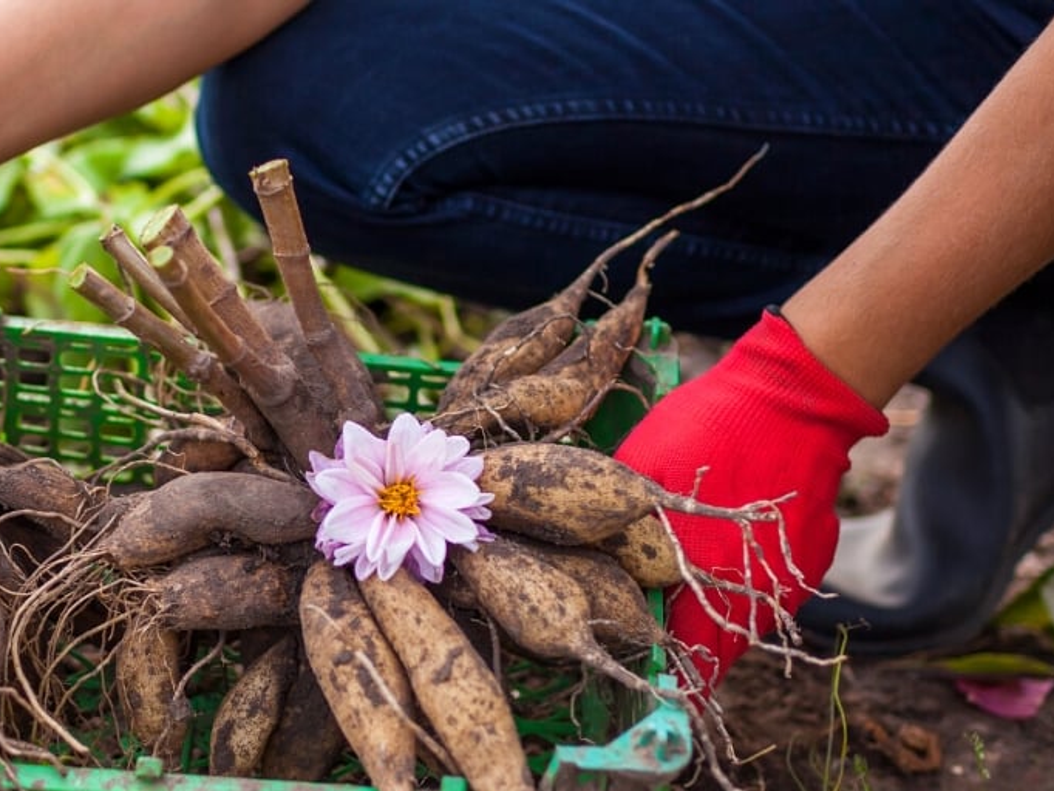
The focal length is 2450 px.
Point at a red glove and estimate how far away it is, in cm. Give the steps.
Pixel: (747, 464)
Edges: (705, 694), (784, 319)
Span in the image = √((784 - 705)² + (694 - 319)²) = 383 px
Actual span ≈ 17.0 cm
Distance = focal length × actual span / span in the image = 2450 × 17.0 / 383 = 108.7 cm
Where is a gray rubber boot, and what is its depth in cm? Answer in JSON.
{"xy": [992, 471], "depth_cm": 130.4}
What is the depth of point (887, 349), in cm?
108.5
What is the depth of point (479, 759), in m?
0.969
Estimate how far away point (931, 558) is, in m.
1.311
